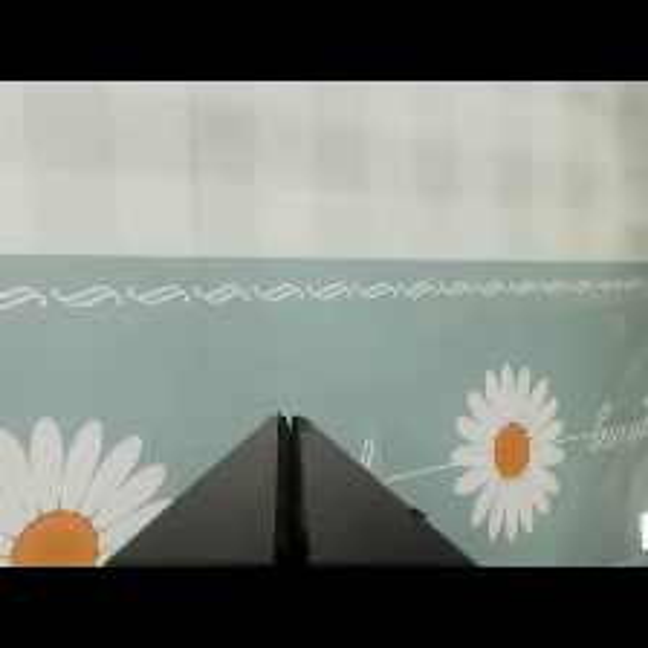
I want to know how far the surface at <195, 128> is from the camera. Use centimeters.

35 centimeters.

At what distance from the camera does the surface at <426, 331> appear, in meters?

0.44 meters.

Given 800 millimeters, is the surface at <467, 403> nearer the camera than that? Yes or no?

Yes.

